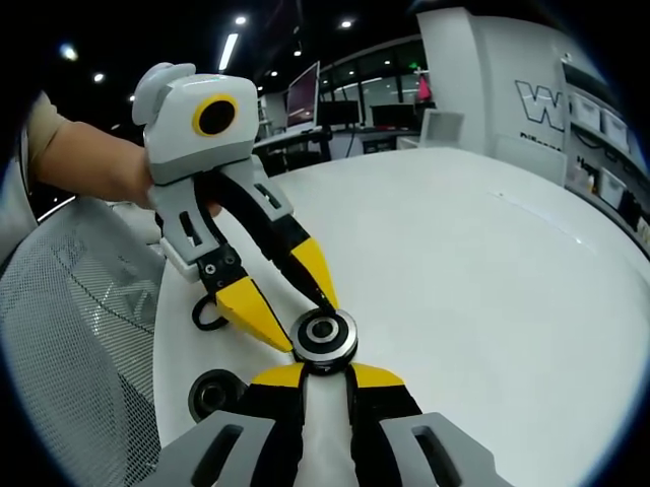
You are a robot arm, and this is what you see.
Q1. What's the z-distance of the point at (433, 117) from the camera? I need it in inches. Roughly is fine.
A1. ~50 inches.

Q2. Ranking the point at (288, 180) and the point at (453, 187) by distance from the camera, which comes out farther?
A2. The point at (288, 180).

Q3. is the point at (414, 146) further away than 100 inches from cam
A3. No.

